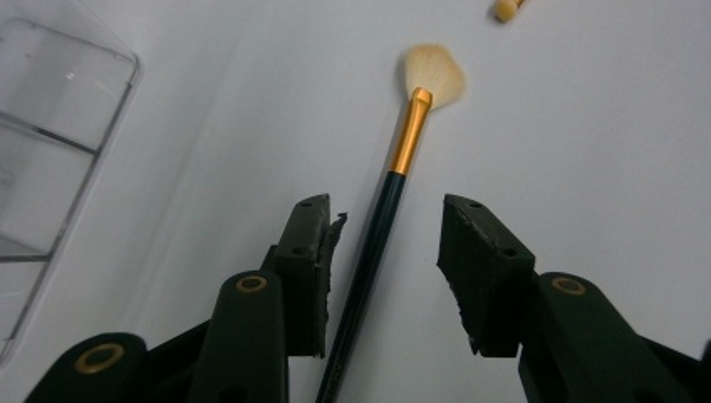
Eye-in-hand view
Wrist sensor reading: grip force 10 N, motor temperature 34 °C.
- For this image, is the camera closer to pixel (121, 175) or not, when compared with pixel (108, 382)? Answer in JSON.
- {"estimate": false}
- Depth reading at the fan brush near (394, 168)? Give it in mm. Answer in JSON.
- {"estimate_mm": 138}
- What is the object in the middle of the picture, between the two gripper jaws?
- It is a fan-shaped makeup brush.
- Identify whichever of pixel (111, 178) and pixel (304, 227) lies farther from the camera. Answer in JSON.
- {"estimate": "pixel (111, 178)"}
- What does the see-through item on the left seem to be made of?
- It seems to be made of clear plastic.
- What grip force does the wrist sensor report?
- The reported grip force is 10 N.
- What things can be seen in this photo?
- There is a brush with a dark handle, a clear divided organizer, a small tan object at the top edge, and a black two-jawed gripper, over a white surface.
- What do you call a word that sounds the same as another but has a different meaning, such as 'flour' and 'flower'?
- It is called a homophone.
